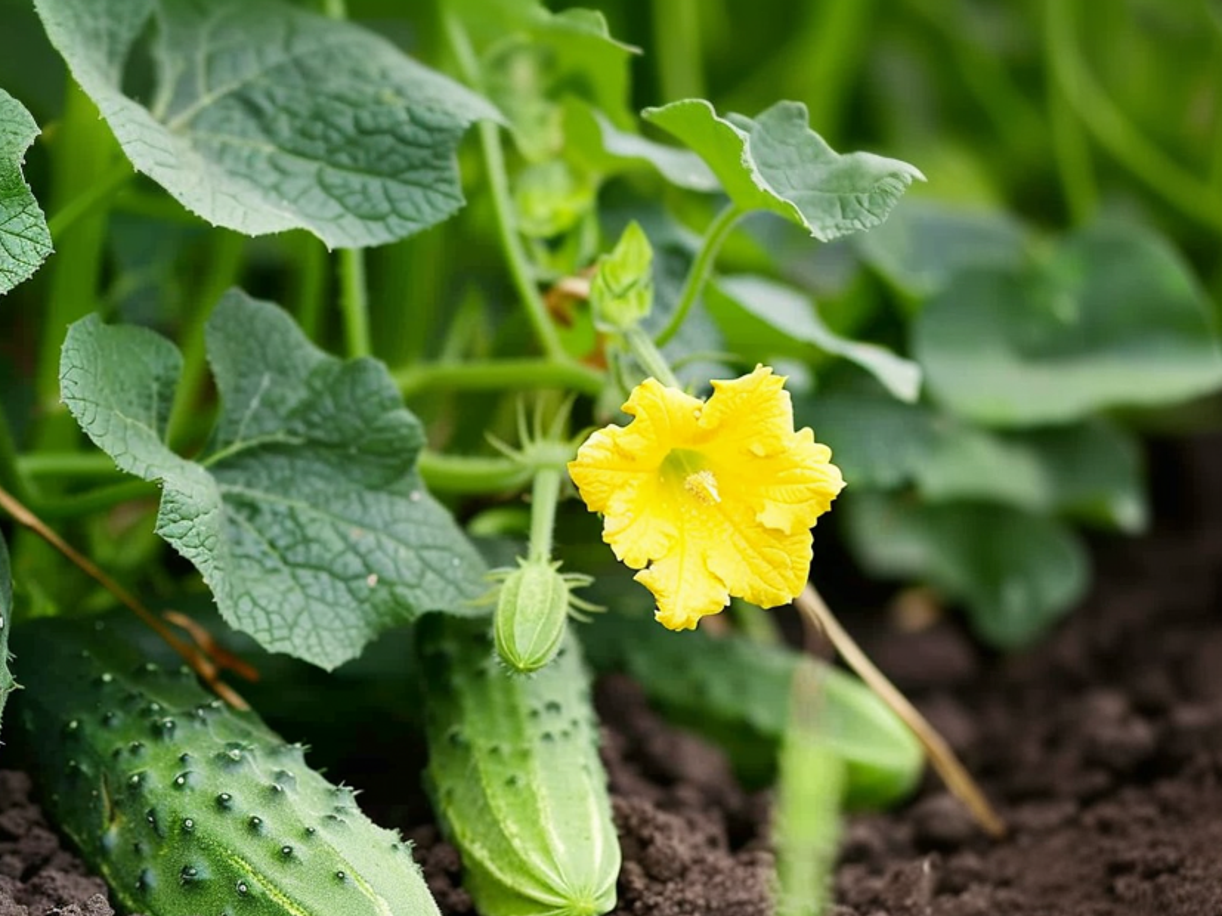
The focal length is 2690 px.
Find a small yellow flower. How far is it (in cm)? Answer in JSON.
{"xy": [710, 495], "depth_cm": 55.4}
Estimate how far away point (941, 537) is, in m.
0.78
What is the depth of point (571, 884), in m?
0.57
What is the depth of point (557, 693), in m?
0.61
